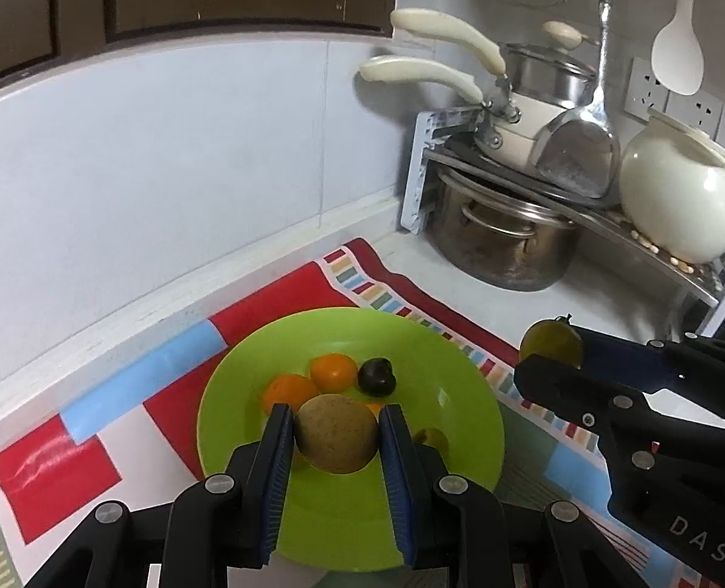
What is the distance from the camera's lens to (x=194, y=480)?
8.26 inches

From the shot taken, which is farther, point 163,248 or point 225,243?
point 225,243

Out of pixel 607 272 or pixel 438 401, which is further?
pixel 607 272

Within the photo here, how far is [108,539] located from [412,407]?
0.803ft

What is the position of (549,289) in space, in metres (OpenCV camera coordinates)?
(0.237, -0.009, 0.432)

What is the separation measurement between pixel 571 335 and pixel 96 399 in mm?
310

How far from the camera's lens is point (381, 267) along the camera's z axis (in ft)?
1.352

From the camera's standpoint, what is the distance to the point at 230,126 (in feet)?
0.834

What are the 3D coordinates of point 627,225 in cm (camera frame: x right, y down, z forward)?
(27.7, -7.6, 31.3)

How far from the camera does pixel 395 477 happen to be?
0.277 feet

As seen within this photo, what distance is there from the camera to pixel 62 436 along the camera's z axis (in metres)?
0.199

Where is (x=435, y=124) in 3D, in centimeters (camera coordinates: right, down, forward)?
(8.6, -19.7, 39.7)

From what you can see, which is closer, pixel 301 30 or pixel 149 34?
pixel 149 34

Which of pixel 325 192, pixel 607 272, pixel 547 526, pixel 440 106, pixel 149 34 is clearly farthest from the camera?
pixel 607 272

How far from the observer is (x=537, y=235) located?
0.362 meters

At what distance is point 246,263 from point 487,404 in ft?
0.780

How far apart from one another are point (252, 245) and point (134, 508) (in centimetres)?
24.5

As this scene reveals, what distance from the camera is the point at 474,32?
27.4 centimetres

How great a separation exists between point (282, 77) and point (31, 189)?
207mm

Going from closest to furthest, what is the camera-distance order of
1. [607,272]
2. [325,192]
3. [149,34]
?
[149,34], [325,192], [607,272]

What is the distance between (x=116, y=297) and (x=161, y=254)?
0.050m

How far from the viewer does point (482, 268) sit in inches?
16.18

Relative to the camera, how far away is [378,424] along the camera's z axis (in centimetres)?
11.3
